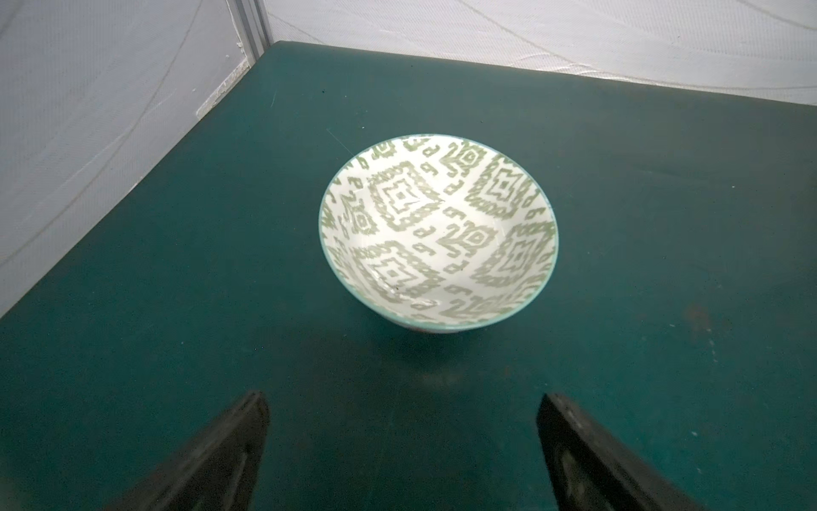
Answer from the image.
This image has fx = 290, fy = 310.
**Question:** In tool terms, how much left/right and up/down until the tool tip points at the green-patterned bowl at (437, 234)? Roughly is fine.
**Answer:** right by 0.02 m, then up by 0.01 m

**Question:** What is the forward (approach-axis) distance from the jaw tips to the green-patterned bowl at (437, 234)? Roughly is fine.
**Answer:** around 0.11 m

